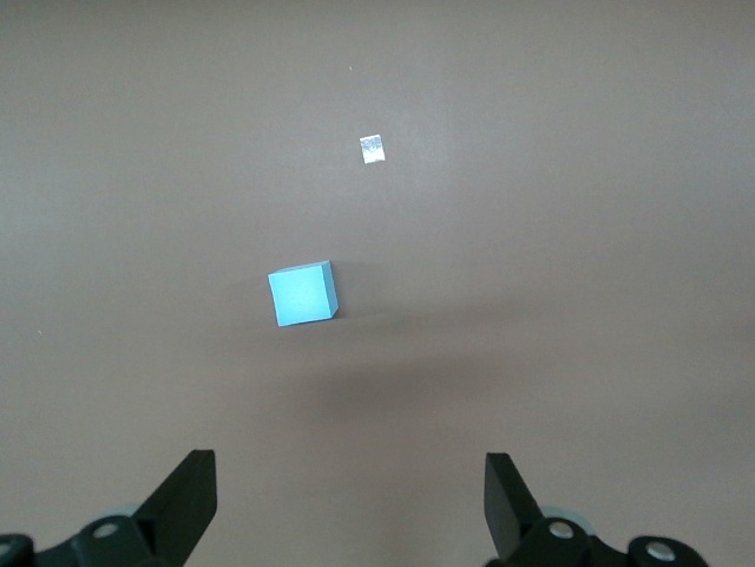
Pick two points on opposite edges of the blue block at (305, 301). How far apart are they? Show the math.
Physical span ≈ 6.2 cm
Endpoints: (298, 266), (309, 321)
Apparent span = √((309 - 298)² + (321 - 266)²) = 56 px
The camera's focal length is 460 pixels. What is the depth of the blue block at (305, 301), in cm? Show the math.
Depth = focal length · physical span / apparent span = 460 · 6.2 / 56 = 50.9 cm
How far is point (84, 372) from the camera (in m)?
0.587
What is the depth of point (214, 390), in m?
0.587
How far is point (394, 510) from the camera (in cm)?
61.0
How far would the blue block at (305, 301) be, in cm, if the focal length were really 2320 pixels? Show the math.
Depth = focal length · physical span / apparent span = 2320 · 6.2 / 56 = 256.9 cm
